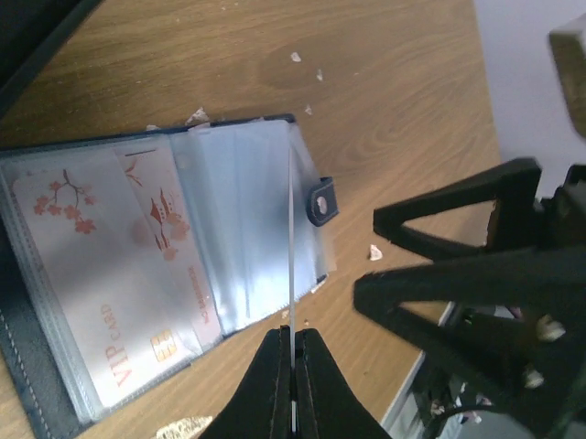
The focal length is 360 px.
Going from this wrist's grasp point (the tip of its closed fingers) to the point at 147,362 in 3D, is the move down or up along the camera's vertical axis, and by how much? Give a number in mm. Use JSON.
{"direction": "down", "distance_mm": 21}

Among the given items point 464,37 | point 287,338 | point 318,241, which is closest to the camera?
point 287,338

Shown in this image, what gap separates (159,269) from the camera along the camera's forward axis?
144 mm

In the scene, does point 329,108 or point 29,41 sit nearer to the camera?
point 29,41

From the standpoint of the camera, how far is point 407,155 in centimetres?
31.2

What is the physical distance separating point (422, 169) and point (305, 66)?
165 mm

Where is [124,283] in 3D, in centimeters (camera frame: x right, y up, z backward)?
(-6.3, -2.3, -13.4)

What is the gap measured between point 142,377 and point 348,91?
0.702 ft

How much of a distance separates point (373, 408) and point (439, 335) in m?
0.174

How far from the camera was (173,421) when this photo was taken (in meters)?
0.160

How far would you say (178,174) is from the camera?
15.2 centimetres

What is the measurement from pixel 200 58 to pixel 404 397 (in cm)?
30.2

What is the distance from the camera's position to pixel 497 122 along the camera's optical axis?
0.512 metres

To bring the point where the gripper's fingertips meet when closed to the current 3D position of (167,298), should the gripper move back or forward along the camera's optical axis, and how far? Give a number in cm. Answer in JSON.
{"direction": "forward", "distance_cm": 5.1}

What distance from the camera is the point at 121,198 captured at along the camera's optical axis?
0.133 metres

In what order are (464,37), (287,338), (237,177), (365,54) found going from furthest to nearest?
(464,37) → (365,54) → (237,177) → (287,338)

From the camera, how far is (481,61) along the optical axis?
44.7 cm

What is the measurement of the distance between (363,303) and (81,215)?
107mm

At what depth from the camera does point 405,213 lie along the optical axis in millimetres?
184

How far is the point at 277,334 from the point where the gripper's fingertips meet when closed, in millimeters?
11

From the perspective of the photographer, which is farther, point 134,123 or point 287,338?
point 134,123

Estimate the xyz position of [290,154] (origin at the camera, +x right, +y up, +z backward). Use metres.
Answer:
(-0.001, 0.038, -0.197)

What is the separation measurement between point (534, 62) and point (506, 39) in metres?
0.046

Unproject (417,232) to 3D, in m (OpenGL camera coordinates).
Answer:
(0.068, -0.005, -0.192)

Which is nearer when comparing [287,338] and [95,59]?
[287,338]

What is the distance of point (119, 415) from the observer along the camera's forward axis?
0.144 m

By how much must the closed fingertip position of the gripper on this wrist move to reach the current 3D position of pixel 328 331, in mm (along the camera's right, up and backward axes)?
(23, -37, -141)
